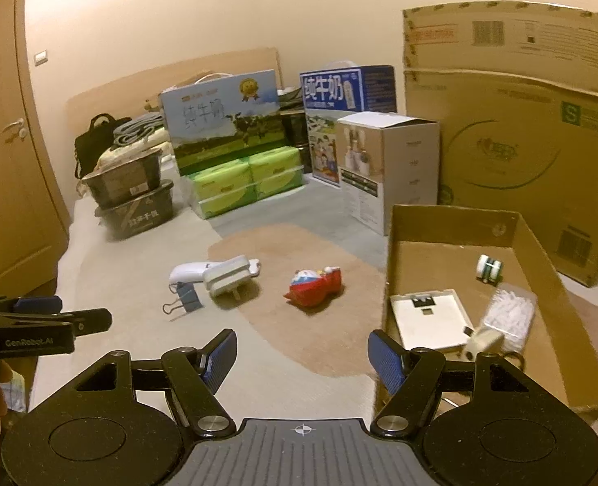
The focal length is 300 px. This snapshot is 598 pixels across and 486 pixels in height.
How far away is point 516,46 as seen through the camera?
0.279 m

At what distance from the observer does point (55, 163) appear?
128.6cm

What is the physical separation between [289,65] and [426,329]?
1872 millimetres

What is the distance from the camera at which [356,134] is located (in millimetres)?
466

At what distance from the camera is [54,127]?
1.209 meters

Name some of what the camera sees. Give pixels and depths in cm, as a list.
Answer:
- small bottle (489, 268): 34.6 cm
- open cardboard box (459, 261): 40.5 cm

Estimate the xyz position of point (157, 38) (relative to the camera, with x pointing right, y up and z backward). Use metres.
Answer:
(-0.817, 1.206, -1.351)

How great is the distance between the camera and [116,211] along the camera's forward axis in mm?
603

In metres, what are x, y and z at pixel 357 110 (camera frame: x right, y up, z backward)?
(0.113, 0.260, -0.554)

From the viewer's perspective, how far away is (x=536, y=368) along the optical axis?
0.753 feet

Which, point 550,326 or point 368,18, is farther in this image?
point 368,18

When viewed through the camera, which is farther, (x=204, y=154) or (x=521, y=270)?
(x=204, y=154)

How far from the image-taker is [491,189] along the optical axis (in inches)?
16.47

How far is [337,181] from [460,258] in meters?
0.374

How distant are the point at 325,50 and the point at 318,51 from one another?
62mm

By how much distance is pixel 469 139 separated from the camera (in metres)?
0.421

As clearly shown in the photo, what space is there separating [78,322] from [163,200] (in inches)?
21.19

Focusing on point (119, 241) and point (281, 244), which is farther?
point (119, 241)
